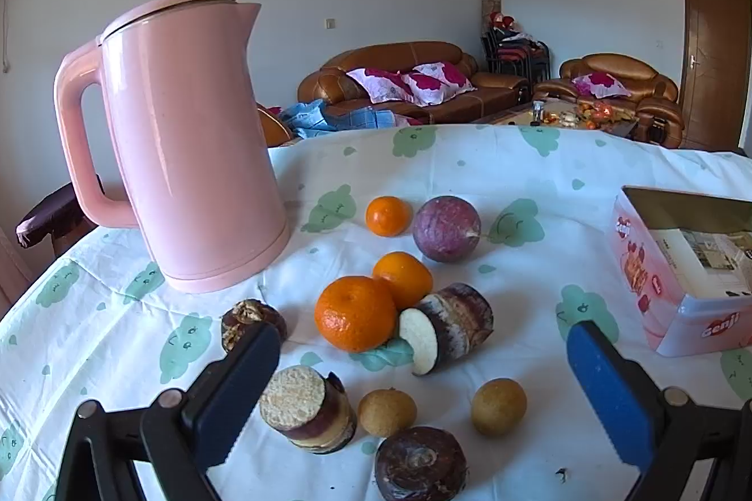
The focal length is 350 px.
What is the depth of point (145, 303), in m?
0.223
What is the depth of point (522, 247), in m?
0.278
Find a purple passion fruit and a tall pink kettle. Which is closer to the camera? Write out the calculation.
Purple passion fruit: at (447, 228), depth ≈ 24.5 cm
Tall pink kettle: at (189, 144), depth ≈ 20.5 cm
Comparison: 20.5 < 24.5
Closer to the camera: tall pink kettle
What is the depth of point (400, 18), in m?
2.980
